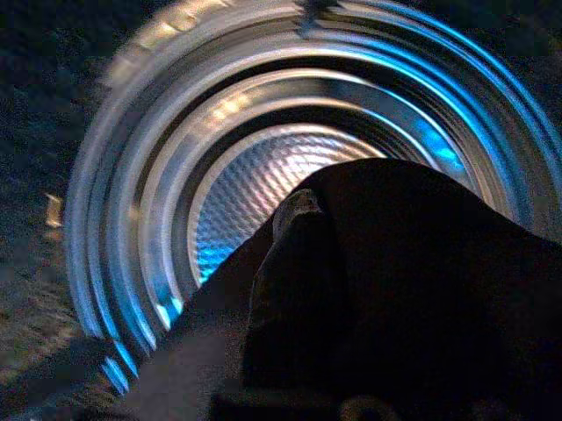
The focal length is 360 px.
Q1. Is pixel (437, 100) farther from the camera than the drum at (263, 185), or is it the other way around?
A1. the drum at (263, 185)

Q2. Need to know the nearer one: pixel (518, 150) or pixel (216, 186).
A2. pixel (518, 150)

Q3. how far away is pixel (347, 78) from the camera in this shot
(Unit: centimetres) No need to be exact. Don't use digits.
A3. forty centimetres

